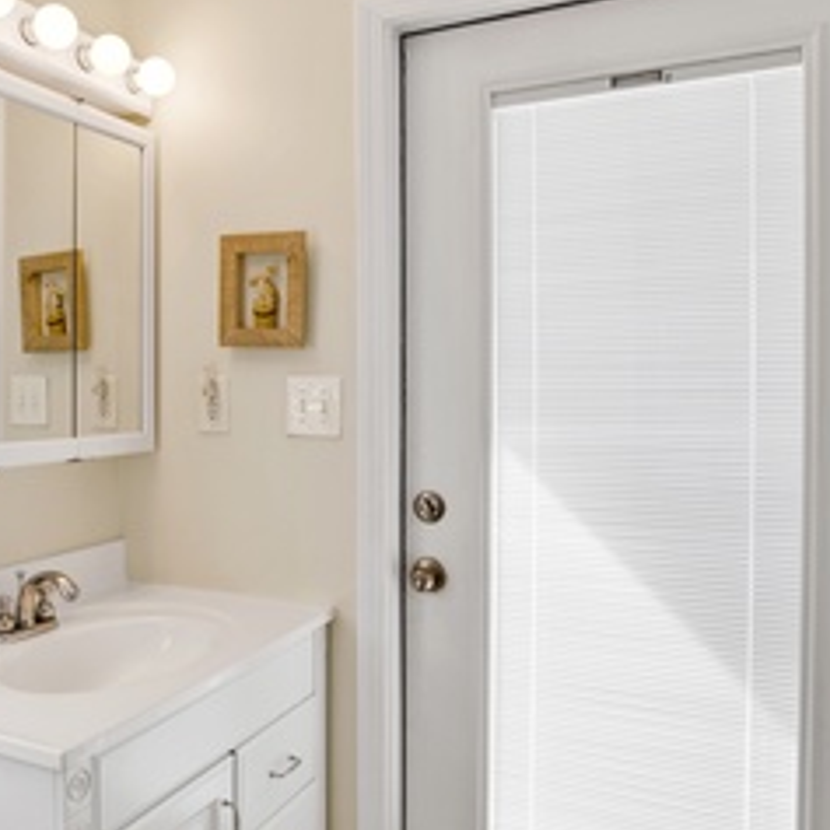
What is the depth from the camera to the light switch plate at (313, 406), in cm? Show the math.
Opposite edges: (313, 374), (313, 437)
True span parallel to the image plane ≈ 13.1 cm
Apparent span = 437 - 374 = 63 px
Focal length ≈ 860 px
Depth = focal length × true span / apparent span = 860 × 13.1 / 63 = 178.8 cm
